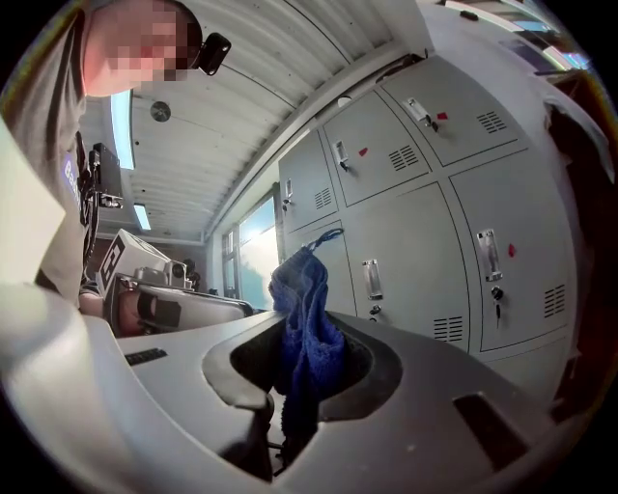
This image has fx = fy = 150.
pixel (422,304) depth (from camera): 28.5 cm.
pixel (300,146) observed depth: 63.5 cm.
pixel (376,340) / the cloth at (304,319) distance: 4.9 cm.
